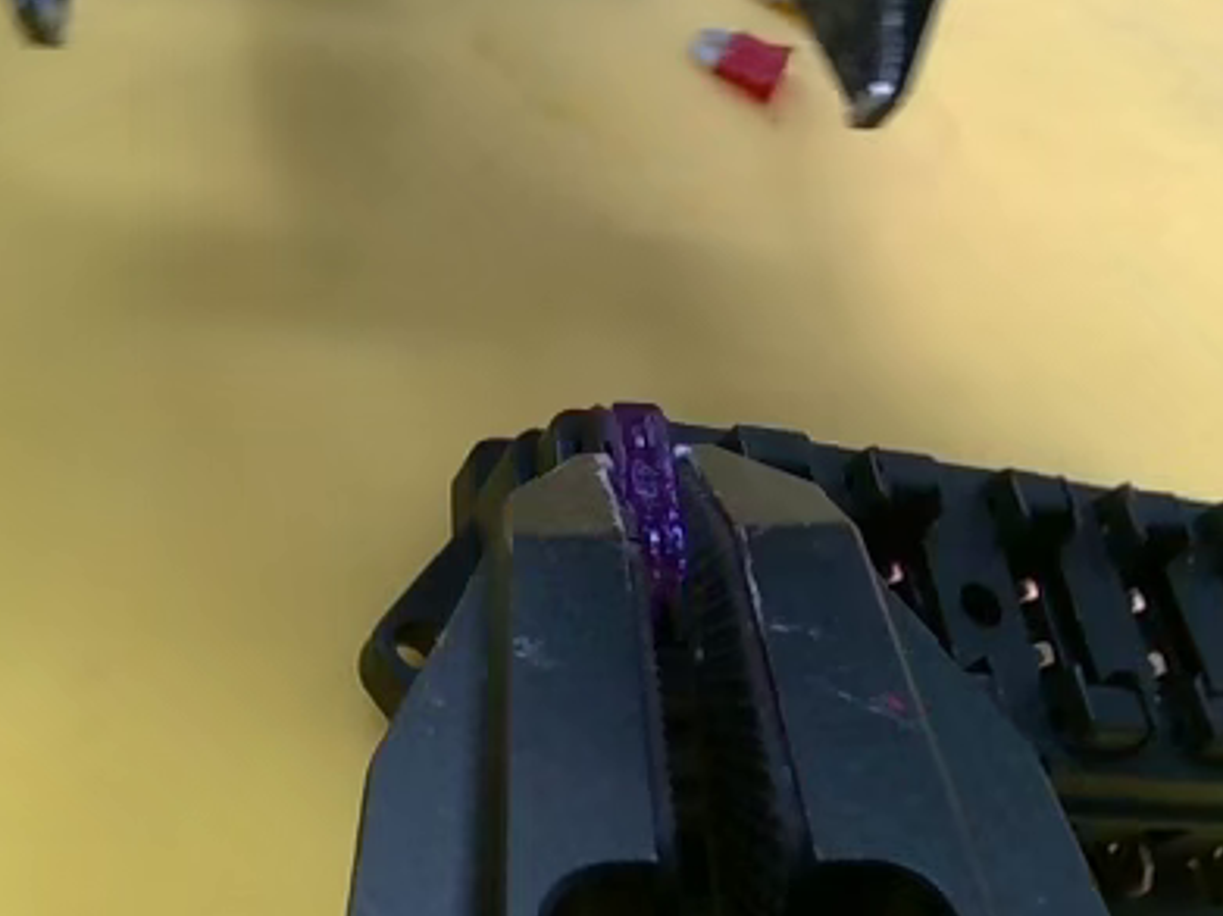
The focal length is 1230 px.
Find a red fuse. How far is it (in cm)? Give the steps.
Pixel: (742, 60)
Endpoints: (692, 47), (781, 77)
Apparent size = √((781 − 692)² + (77 − 47)²) = 94 px
Physical size ≈ 1.7 cm
Distance from the camera = focal length × physical size ÷ apparent size = 1230 × 1.7 ÷ 94 = 22.2 cm
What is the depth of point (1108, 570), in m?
0.133
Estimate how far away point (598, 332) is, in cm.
16.2
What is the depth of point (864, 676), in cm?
6.8
